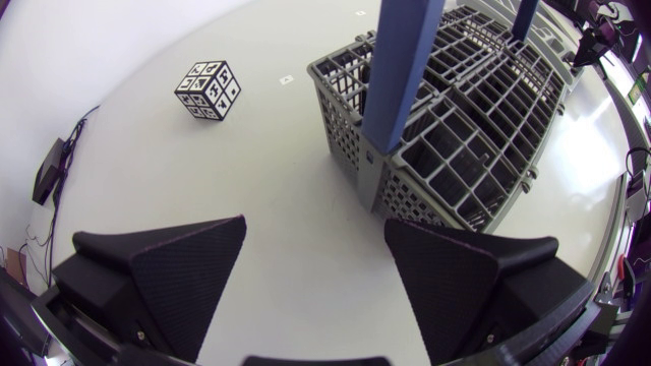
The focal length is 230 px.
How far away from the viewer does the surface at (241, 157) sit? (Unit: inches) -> Around 10.5 inches
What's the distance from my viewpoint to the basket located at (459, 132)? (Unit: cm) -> Around 11.7 centimeters
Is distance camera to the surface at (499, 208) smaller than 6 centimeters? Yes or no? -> No
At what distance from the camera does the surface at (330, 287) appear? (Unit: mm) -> Around 189 millimeters
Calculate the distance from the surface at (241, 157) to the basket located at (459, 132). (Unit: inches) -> Around 9.0 inches
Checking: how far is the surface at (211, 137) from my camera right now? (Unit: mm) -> Around 289 millimeters
